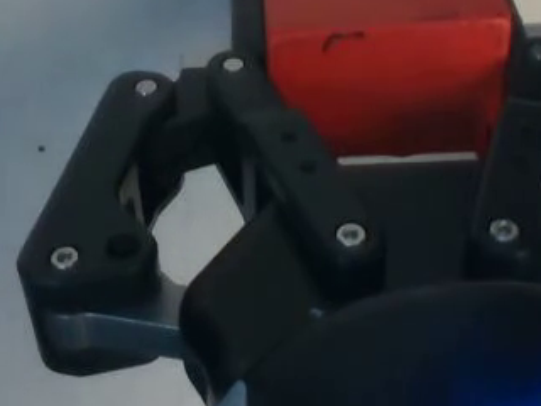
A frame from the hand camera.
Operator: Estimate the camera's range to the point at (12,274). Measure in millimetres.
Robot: 356
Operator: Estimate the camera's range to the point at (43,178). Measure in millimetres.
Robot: 333
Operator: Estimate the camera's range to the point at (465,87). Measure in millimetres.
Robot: 186
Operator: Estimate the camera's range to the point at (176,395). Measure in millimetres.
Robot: 403
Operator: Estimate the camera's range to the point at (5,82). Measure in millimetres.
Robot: 310
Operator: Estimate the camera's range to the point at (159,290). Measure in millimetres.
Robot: 152
